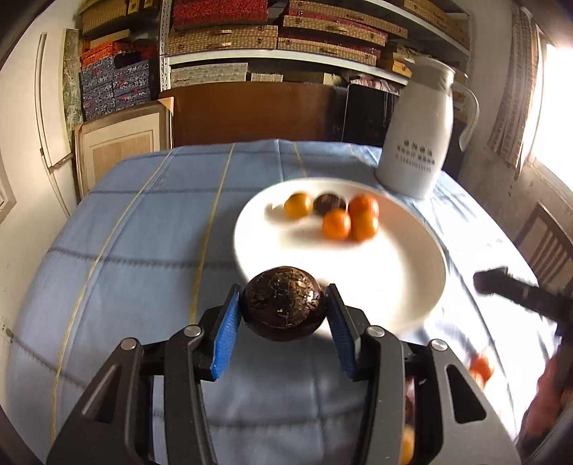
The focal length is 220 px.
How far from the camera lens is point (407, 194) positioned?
395 millimetres

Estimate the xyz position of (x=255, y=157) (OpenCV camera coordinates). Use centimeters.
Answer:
(-6.2, -17.3, 46.5)

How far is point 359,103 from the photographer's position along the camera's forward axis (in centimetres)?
91.4

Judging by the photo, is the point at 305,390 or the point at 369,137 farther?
the point at 369,137

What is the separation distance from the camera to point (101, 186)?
13.51 inches

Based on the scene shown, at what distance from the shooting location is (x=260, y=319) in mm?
98

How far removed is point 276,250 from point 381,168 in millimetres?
322

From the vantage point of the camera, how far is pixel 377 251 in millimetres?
264

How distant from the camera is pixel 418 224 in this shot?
0.275 m

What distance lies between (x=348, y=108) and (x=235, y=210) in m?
0.944

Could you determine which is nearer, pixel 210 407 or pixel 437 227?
pixel 210 407

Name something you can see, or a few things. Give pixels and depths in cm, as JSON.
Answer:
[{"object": "dark round fruit", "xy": [283, 307], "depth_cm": 9.9}]

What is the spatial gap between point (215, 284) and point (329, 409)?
163 millimetres

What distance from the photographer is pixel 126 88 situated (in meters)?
0.770

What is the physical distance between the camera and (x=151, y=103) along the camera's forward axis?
79.3cm

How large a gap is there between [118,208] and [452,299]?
524mm

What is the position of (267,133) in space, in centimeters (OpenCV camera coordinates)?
(-8.3, -52.0, 103.8)

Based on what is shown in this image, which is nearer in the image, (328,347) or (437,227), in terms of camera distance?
(328,347)
